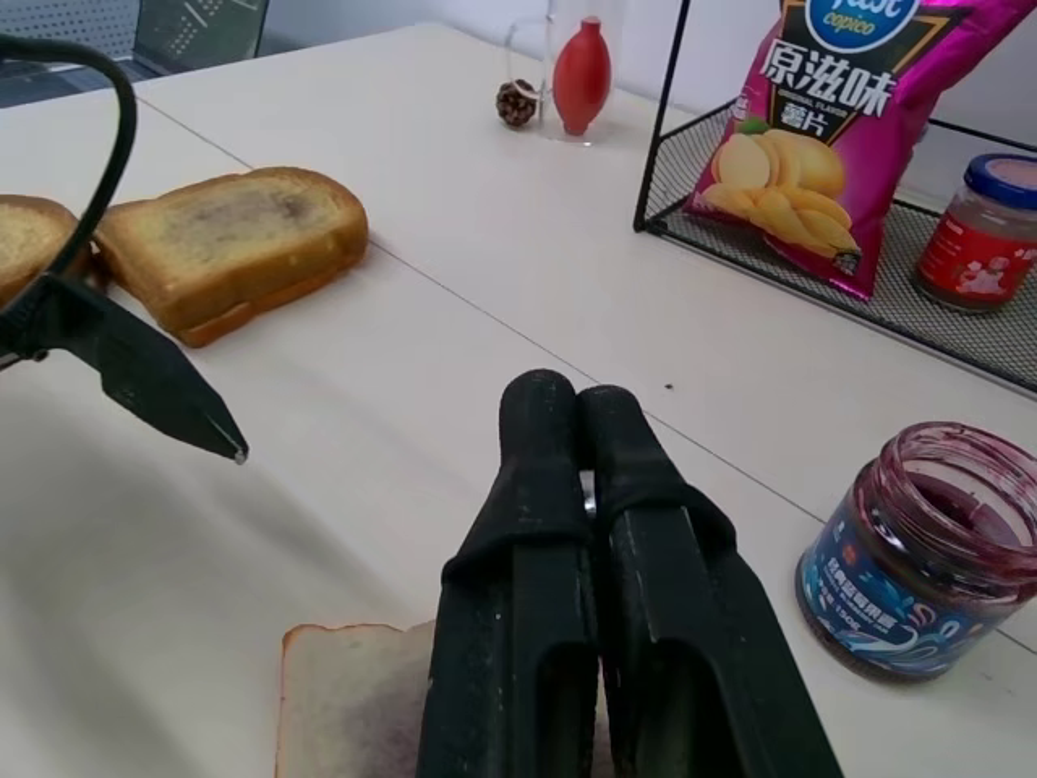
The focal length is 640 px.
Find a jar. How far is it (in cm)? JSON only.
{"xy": [930, 545], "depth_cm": 18.5}
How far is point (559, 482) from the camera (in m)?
0.071
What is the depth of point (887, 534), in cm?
19.5
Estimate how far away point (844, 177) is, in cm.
35.3
